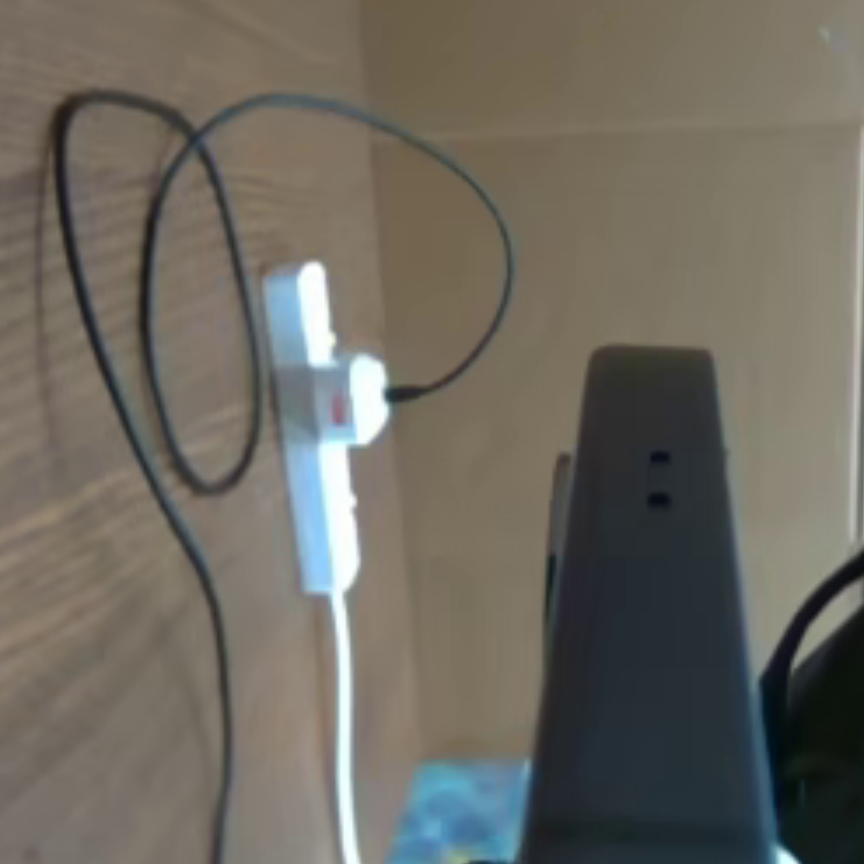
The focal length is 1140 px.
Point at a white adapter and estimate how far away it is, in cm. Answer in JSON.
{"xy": [330, 386], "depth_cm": 67.4}
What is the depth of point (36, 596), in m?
0.393
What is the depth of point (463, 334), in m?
1.033
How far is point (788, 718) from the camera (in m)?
0.282
